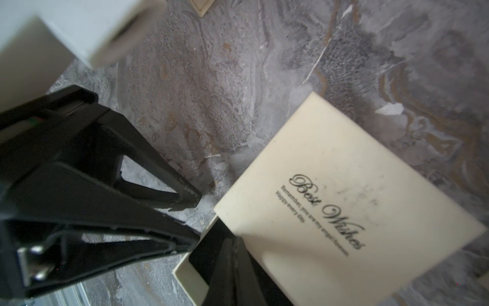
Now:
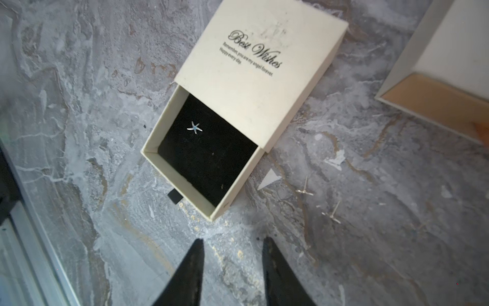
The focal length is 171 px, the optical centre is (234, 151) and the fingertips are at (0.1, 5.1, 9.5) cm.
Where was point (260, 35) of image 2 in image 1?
[336, 193]
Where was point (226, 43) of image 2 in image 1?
[286, 188]
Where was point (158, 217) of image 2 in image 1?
[181, 296]
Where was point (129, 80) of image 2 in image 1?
[158, 135]
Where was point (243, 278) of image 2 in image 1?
out of view
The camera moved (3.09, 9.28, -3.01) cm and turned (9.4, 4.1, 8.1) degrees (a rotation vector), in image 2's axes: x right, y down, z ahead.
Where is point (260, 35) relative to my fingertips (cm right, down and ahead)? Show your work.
In image 1: (336, 193)
Lens distortion: small
Without the rotation = (336, 193) rotated by (-9.4, -4.1, -8.1) degrees = (331, 207)
Shift in y = 207 - 35 = 172 px
Pixels from centre = 207 - 151 = 56 px
Depth = (focal length * move down - pixels from centre * move ahead) / shift = (171 * 9.28 - 56 * (-3.01)) / 172 = (1586.88 - (-168.56)) / 172 = 1755.44 / 172 = 10.2 cm
Right of the camera ~ 1.5 cm
Down from the camera ~ -6.4 cm
Offset = (right, down, depth) - fingertips = (1.5, -6.4, 10.2) - (0.1, 5.1, 9.5) = (1.4, -11.5, 0.7) cm
If I closed now, would that point be between the fingertips? no
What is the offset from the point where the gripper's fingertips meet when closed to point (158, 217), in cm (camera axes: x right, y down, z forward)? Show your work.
In image 1: (181, 296)
Lens distortion: small
Without the rotation = (181, 296) rotated by (-9.4, -4.1, -8.1) degrees = (184, 366)
Shift in y = 366 - 217 = 149 px
Pixels from centre = 366 - 151 = 215 px
Depth = (focal length * move down - pixels from centre * move ahead) / shift = (171 * 9.28 - 215 * (-3.01)) / 149 = (1586.88 - (-647.15)) / 149 = 2234.03 / 149 = 15.0 cm
Right of the camera ~ -6.6 cm
Down from the camera ~ 5.4 cm
Offset = (right, down, depth) - fingertips = (-6.6, 5.4, 15.0) - (0.1, 5.1, 9.5) = (-6.7, 0.3, 5.5) cm
If I closed now, would that point be between the fingertips? no
